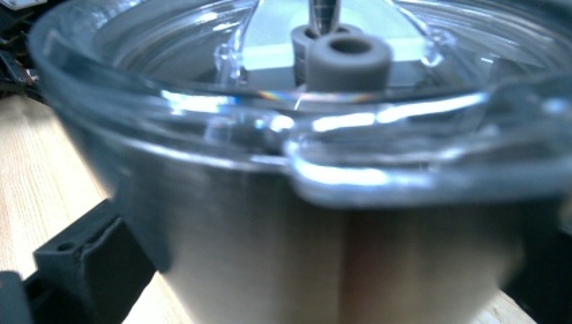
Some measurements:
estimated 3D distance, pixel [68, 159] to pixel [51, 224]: 8 centimetres
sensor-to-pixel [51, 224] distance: 22 centimetres
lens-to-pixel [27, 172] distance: 27 centimetres
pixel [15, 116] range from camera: 34 centimetres
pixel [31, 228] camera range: 22 centimetres
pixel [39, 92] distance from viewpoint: 33 centimetres
